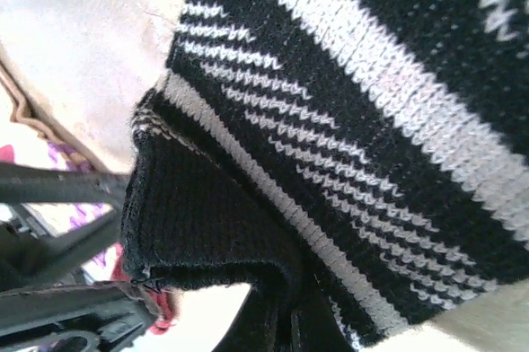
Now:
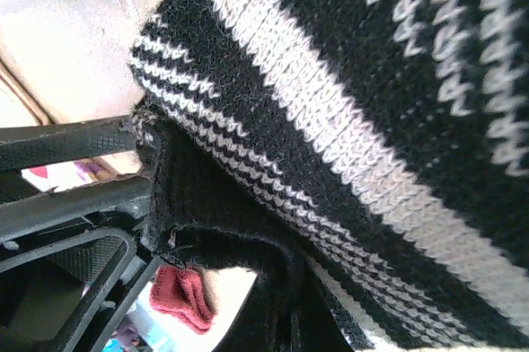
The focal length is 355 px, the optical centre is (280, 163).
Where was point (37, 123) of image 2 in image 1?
[12, 102]
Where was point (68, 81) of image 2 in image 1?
[55, 52]
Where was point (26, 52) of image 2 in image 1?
[14, 25]
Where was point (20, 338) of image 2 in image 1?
out of view
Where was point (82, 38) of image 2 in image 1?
[78, 1]
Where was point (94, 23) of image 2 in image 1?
out of view
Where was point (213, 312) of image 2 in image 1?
[173, 312]
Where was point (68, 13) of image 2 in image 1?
out of view
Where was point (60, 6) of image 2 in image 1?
out of view
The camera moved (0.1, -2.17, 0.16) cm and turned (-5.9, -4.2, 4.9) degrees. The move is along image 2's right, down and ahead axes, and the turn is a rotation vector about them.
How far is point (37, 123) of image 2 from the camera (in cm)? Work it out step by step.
Same point in image 1: (12, 102)
Lens distortion: small
Corrected for the turn = (12, 102) rotated by (5.9, 4.2, -4.9) degrees = (41, 89)
Shift in y = 89 - 123 = -34 px
Pixels from centre = 89 - 163 = -74 px
Depth = (focal length * move down - pixels from centre * move ahead) / shift = (355 * (-2.17) - (-74) * 0.16) / (-34) = (-770.35 - (-11.84)) / (-34) = -758.51 / (-34) = 22.3 cm
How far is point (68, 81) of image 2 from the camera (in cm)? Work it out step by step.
Same point in image 1: (55, 52)
Lens distortion: small
Corrected for the turn = (55, 52) rotated by (5.9, 4.2, -4.9) degrees = (73, 35)
Shift in y = 35 - 81 = -46 px
Pixels from centre = 35 - 163 = -128 px
Depth = (focal length * move down - pixels from centre * move ahead) / shift = (355 * (-2.17) - (-128) * 0.16) / (-46) = (-770.35 - (-20.48)) / (-46) = -749.87 / (-46) = 16.3 cm
